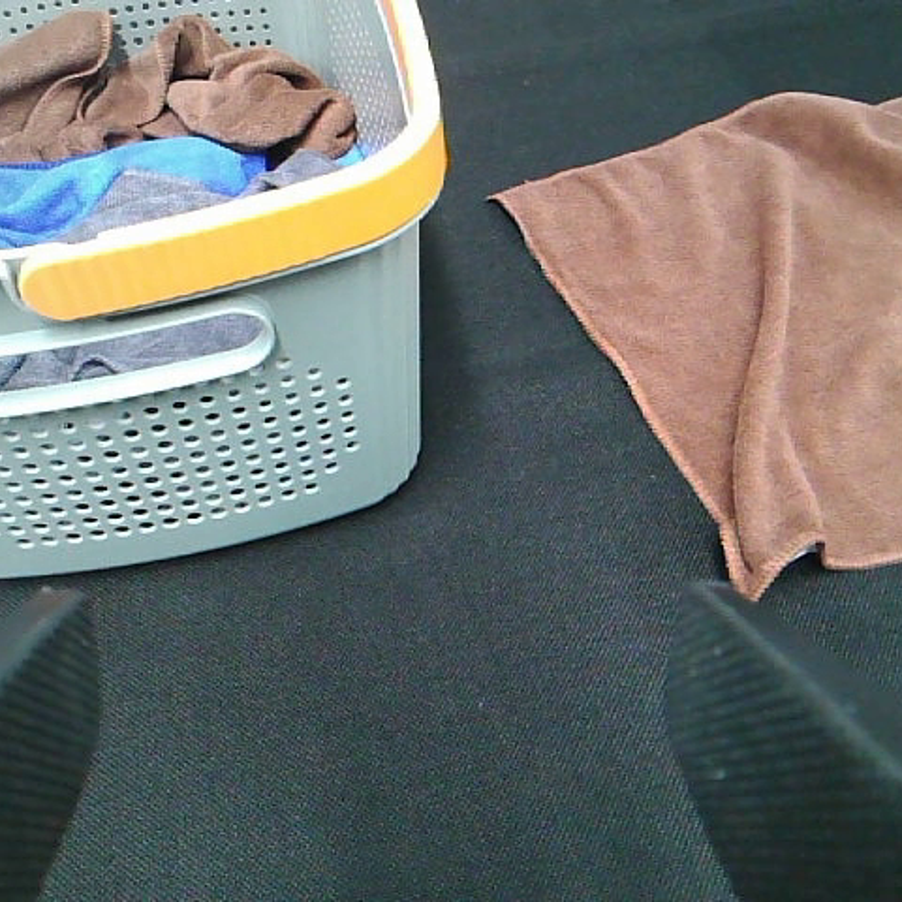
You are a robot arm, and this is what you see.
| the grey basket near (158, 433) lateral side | Left. |
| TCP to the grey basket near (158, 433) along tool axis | 0.228 metres. |
